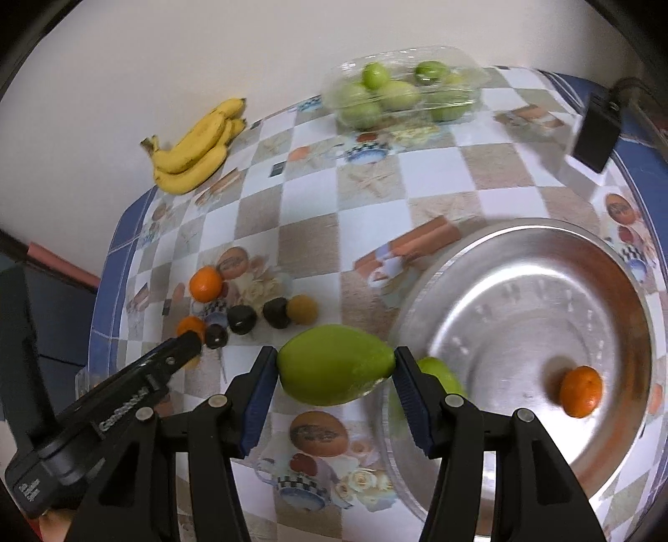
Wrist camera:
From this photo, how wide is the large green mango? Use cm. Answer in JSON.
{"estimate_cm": 5.0}
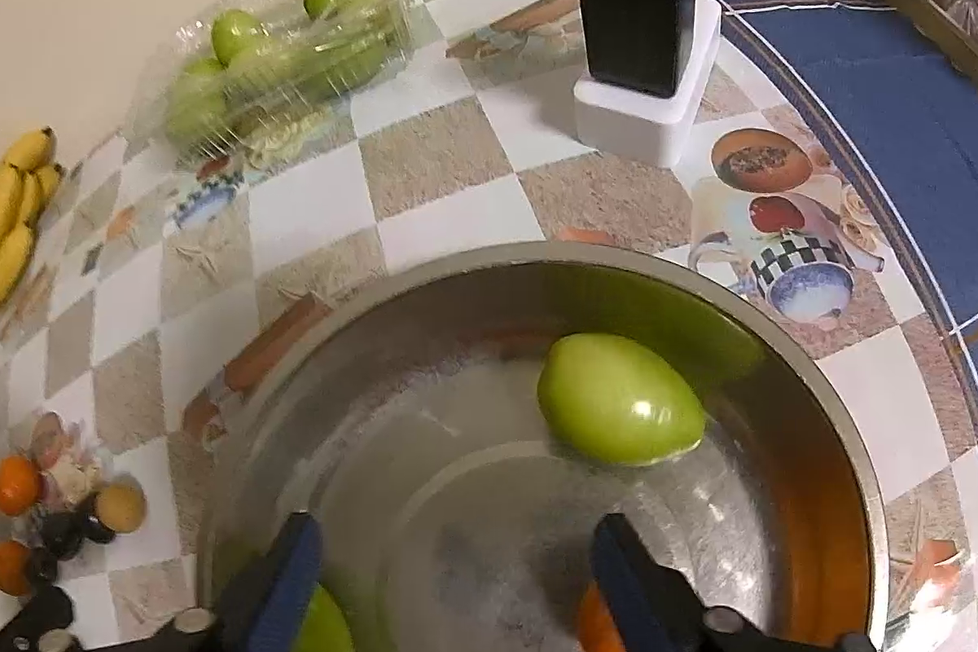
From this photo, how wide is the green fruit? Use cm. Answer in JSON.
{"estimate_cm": 4.0}
